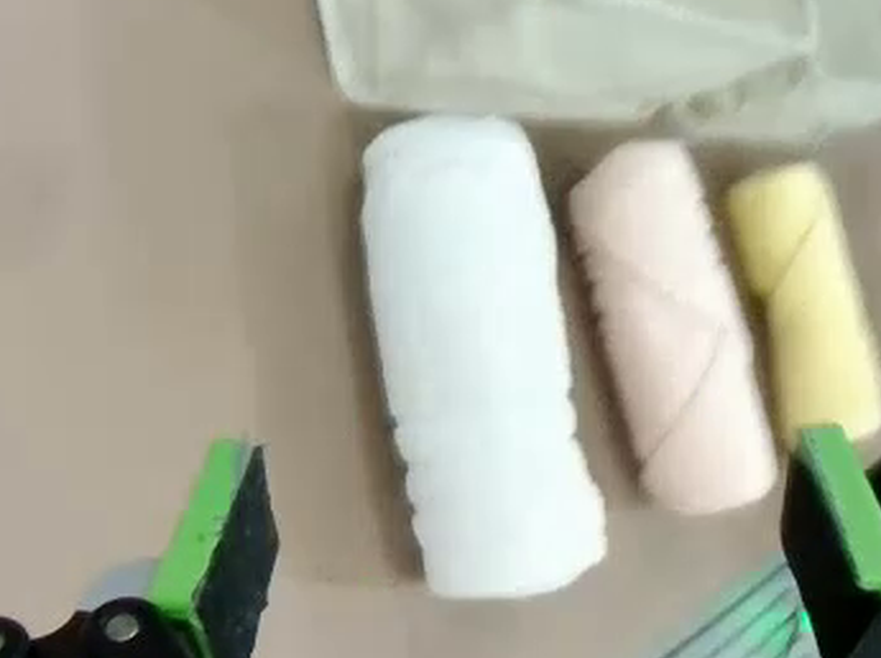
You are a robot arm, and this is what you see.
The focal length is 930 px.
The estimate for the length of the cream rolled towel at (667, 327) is 8 inches.
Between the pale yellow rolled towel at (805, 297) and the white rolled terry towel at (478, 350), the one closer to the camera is the white rolled terry towel.
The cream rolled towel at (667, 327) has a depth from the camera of 20 inches.
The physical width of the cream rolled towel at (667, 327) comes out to 3 inches.
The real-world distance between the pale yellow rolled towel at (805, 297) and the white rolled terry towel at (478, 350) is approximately 14 inches.
